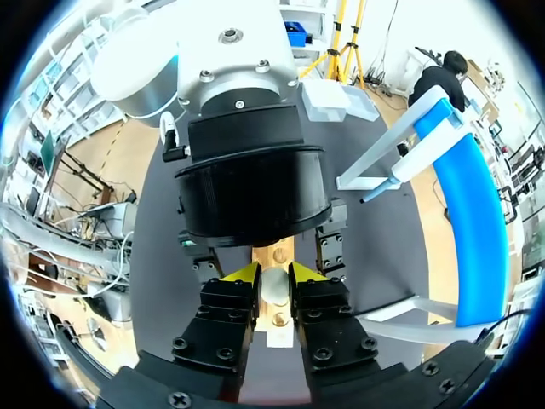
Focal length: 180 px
How much farther off is pixel (307, 119) than pixel (238, 248)? Tell me briefly.
12.4 centimeters, approximately.
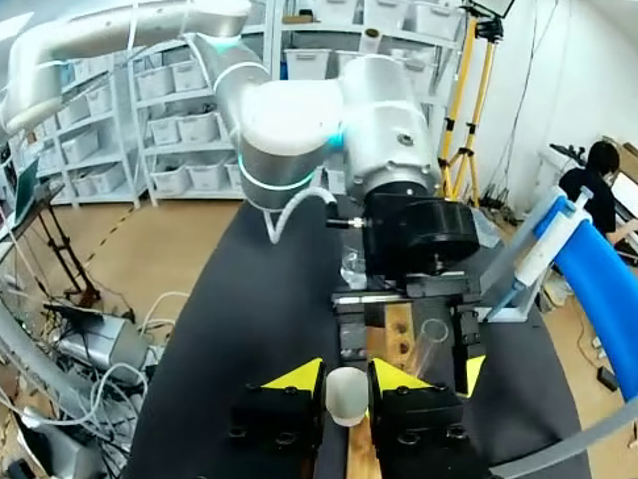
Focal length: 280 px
How much farther off is pixel (487, 428) than pixel (562, 234)? Tell me briefly.
4.0 centimeters, approximately.
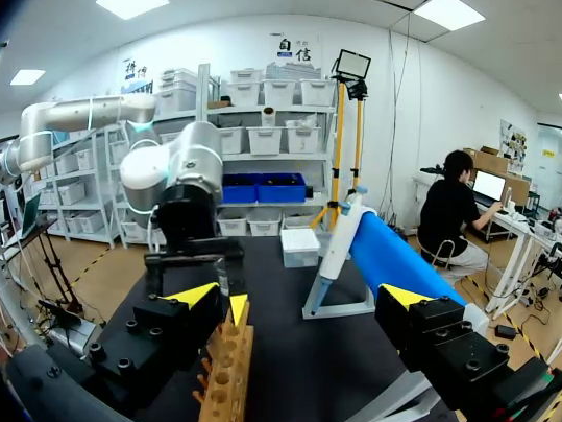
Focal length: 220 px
How much farther off is pixel (322, 214) than pixel (213, 192)? Tell me briefly.
158.1 centimeters, approximately.
